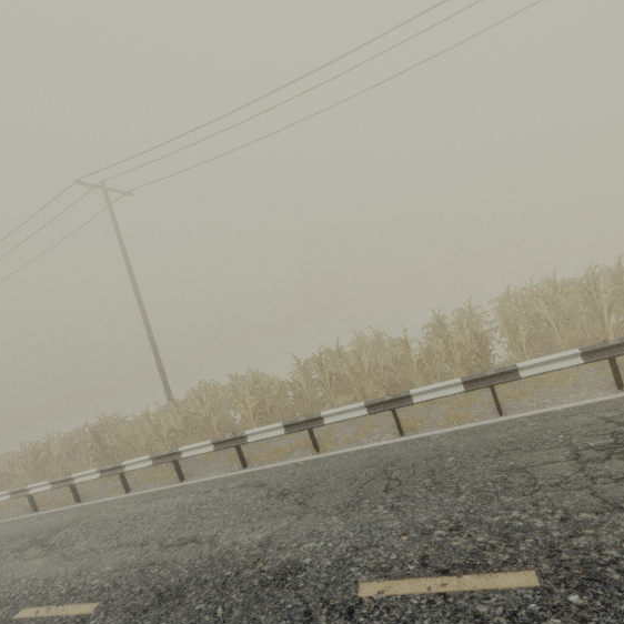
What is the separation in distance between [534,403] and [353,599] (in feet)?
17.4

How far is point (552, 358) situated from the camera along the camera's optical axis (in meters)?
6.38

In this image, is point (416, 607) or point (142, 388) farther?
point (142, 388)

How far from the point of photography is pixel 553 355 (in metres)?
6.40

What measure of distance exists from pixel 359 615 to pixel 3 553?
954 cm

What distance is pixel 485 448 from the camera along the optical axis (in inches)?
225

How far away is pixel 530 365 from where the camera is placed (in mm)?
6489

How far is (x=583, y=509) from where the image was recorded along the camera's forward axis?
12.6 feet

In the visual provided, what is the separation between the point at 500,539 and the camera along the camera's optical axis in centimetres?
383

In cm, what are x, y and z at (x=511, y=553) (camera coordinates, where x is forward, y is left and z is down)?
(360, -205, 250)

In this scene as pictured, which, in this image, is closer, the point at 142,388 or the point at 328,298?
the point at 142,388

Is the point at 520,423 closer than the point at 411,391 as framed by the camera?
Yes

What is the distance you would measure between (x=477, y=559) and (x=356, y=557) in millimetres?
1400

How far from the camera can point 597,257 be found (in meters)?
24.6

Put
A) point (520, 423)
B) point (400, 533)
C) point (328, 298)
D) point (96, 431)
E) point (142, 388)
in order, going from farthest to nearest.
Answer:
point (328, 298), point (142, 388), point (96, 431), point (520, 423), point (400, 533)

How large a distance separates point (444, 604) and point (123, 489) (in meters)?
10.4

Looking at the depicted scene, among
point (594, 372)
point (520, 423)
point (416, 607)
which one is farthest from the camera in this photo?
point (594, 372)

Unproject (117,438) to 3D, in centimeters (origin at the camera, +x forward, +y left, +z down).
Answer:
(1264, 697, 455)

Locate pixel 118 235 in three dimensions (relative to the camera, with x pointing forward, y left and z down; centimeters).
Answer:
(1717, 930, -361)

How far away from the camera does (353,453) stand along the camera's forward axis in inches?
286
